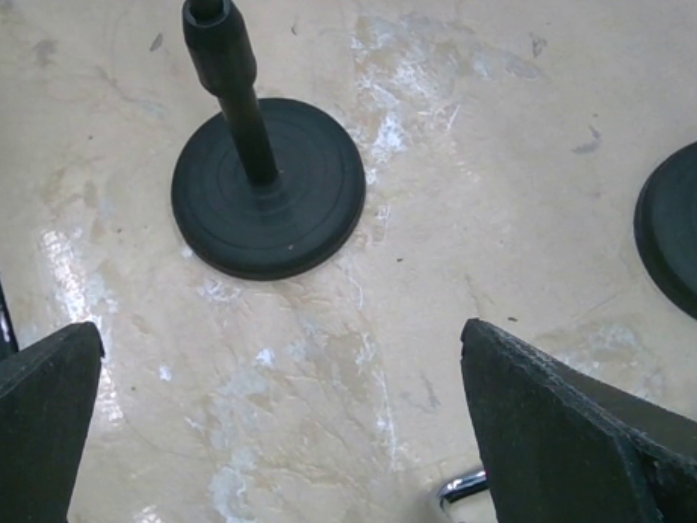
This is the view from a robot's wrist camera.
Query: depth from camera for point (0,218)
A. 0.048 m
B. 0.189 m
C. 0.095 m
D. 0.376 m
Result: D. 0.376 m
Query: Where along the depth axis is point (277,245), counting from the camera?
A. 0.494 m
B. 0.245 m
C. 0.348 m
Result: C. 0.348 m
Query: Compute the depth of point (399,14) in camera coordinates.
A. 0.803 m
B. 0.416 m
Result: B. 0.416 m
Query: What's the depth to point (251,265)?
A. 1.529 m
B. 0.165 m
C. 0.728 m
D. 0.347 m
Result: D. 0.347 m
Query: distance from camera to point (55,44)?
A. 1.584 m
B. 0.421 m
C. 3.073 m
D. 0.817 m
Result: B. 0.421 m
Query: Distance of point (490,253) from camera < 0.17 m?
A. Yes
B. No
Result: B. No
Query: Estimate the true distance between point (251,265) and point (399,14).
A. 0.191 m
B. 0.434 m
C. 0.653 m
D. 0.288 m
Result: A. 0.191 m
